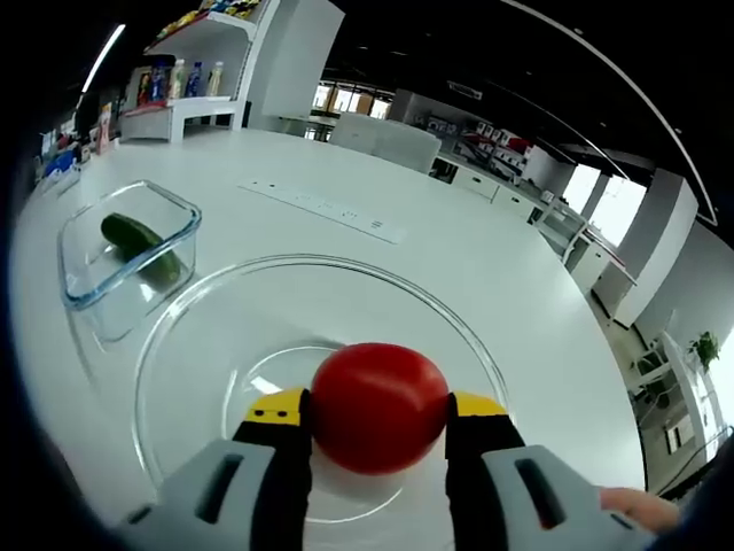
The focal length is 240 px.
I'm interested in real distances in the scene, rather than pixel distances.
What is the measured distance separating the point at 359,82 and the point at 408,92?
1350mm

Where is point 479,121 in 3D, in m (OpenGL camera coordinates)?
(2.615, 4.195, -5.177)

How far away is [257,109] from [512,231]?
269.8cm

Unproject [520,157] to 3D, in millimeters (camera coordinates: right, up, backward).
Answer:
(3815, 3302, -5370)

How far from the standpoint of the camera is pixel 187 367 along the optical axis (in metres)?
0.111

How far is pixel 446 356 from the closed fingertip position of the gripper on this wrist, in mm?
79

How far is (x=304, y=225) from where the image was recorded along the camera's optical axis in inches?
11.41

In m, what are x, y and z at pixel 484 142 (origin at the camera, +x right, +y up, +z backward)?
(2.774, 3.651, -5.479)

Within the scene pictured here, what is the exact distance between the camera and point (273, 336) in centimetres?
15.8

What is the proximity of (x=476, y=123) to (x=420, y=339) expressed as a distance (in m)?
7.003

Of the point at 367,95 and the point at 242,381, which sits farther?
the point at 367,95

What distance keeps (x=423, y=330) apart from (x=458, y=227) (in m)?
0.308

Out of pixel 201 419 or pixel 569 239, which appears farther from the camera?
pixel 569 239

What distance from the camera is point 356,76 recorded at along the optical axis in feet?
15.548

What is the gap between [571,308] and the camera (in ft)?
1.163

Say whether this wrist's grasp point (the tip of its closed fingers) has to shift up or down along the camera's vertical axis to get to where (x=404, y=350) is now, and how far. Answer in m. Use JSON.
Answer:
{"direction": "up", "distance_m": 0.024}

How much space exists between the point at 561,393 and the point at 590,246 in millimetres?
2476

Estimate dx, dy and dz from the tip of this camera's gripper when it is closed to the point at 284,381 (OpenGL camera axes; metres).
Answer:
(-0.074, -0.012, -0.007)

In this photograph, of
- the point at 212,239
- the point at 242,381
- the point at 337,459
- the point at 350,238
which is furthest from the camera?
the point at 350,238

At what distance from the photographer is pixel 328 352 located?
0.162 meters

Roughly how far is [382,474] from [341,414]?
0.120 feet

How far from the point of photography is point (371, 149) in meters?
0.898

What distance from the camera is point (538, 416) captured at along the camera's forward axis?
159mm

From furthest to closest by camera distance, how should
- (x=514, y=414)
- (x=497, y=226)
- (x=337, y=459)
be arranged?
(x=497, y=226) > (x=514, y=414) > (x=337, y=459)

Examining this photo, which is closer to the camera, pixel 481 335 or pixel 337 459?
pixel 337 459

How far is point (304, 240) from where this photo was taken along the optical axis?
0.870ft

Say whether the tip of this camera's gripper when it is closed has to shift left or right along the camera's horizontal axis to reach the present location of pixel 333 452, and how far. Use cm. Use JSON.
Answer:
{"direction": "left", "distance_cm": 3.2}
